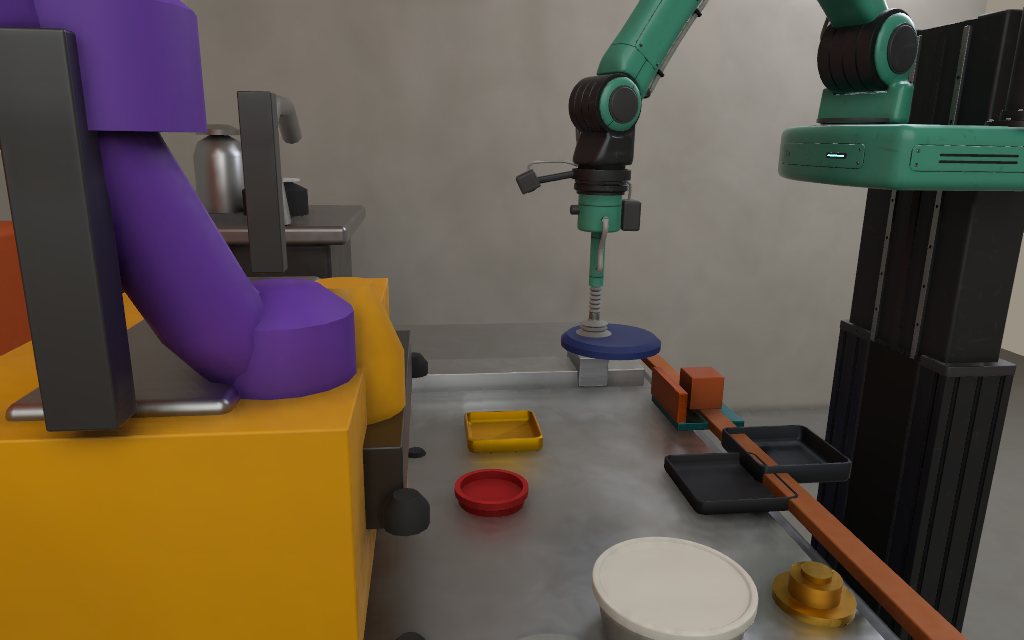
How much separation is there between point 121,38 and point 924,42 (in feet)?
3.65

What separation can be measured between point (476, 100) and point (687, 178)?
0.94 metres

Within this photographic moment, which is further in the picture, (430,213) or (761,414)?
(761,414)

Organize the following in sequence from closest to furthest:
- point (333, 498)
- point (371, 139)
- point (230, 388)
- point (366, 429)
1. point (333, 498)
2. point (230, 388)
3. point (366, 429)
4. point (371, 139)

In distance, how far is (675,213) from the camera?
9.870ft

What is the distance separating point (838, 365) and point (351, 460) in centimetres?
108.9

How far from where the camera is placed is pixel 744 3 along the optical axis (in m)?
2.83

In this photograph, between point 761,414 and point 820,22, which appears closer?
point 820,22

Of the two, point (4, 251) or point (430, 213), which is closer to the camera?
point (4, 251)

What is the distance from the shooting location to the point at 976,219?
97.9cm

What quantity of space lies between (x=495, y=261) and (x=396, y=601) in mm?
2396

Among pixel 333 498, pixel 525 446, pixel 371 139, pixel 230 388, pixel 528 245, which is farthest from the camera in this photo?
pixel 528 245

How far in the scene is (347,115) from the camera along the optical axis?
275.2 cm

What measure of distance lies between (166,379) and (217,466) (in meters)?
0.10

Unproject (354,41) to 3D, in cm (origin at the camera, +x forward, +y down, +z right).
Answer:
(268.9, -106.7, -60.3)

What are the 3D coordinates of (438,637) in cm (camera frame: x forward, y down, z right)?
(57.8, 26.2, -6.1)

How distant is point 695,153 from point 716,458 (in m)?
2.30

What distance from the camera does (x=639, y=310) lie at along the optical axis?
121.98 inches

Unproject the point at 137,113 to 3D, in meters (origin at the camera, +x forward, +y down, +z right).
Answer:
(0.390, -0.115, -0.208)

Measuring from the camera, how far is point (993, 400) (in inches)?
40.92

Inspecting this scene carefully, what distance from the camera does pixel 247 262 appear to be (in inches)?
71.77

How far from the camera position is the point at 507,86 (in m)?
2.80

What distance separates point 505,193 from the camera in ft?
9.52
